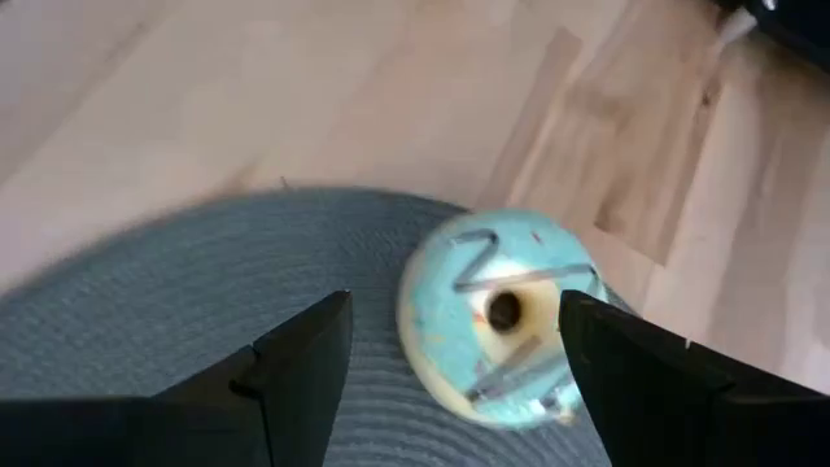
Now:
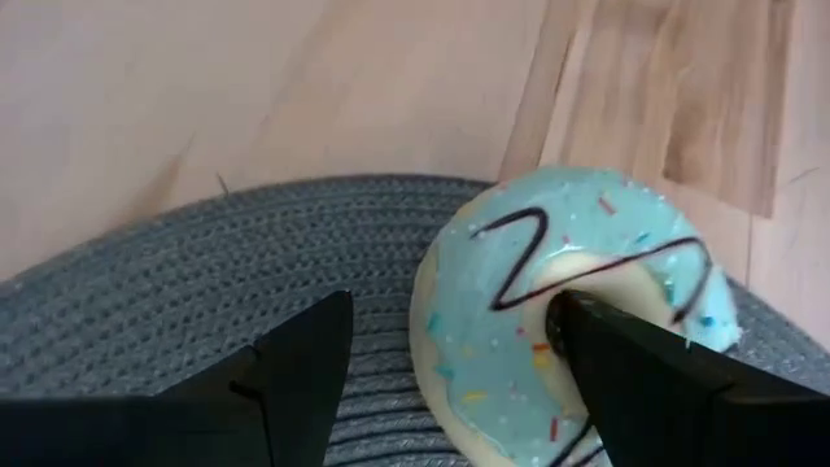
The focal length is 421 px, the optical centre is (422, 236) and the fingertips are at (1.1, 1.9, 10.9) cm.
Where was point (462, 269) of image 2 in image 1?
[438, 262]
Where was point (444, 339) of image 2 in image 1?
[421, 304]
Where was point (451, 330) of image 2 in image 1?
[427, 300]
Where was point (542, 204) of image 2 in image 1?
[496, 229]
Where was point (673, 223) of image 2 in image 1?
[576, 254]
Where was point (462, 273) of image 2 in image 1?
[438, 265]
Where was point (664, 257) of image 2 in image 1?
[565, 274]
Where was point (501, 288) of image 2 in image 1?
[461, 277]
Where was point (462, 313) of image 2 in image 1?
[435, 290]
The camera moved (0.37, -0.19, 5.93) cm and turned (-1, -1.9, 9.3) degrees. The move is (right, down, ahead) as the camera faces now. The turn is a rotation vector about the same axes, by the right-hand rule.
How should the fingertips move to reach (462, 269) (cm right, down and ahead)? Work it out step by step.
Match in image 1: (438, 262)
Lens distortion: small, but there's too little parallax to triangulate reliably
Depth by eye ≈ 10.3 cm
Right of the camera = (x - centre x) × depth / focal length = (462 - 422) × 10.3 / 421 = 1.0 cm
Down from the camera = (y - centre y) × depth / focal length = (269 - 236) × 10.3 / 421 = 0.8 cm
Offset = (right, down, depth) - fingertips = (1.0, 0.8, 10.3) - (1.1, 1.9, 10.9) = (-0.1, -1.1, -0.6) cm
Between the fingers? maybe
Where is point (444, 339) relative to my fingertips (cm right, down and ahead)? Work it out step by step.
Match in image 1: (421, 304)
Lens distortion: small
Without the rotation = (421, 304) rotated by (1, 1.9, -9.3) degrees = (445, 295)
Disparity in y = 295 - 339 = -44 px
Pixels from centre = 295 - 236 = 59 px
Depth = (focal length × move down - pixels from centre × move ahead) / disparity = (421 × (-0.19) - 59 × 5.93) / (-44) = (-79.99 - 349.87) / (-44) = -429.86 / (-44) = 9.8 cm
Right of the camera = (x - centre x) × depth / focal length = (444 - 422) × 9.8 / 421 = 0.5 cm
Down from the camera = (y - centre y) × depth / focal length = (339 - 236) × 9.8 / 421 = 2.4 cm
Offset = (right, down, depth) - fingertips = (0.5, 2.4, 9.8) - (1.1, 1.9, 10.9) = (-0.6, 0.5, -1.1) cm
Between the fingers? yes
